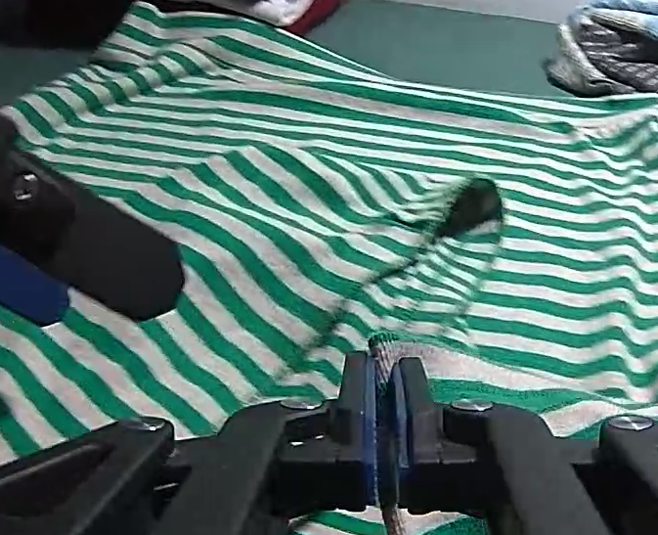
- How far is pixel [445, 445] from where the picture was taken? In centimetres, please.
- 9.9 centimetres
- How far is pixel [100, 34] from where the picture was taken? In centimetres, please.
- 59.4 centimetres
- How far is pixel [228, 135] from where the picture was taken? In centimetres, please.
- 46.6 centimetres
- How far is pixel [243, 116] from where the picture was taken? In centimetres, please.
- 48.6 centimetres
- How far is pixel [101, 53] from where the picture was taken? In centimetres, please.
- 54.3 centimetres
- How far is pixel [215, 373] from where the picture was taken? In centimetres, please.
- 28.8 centimetres
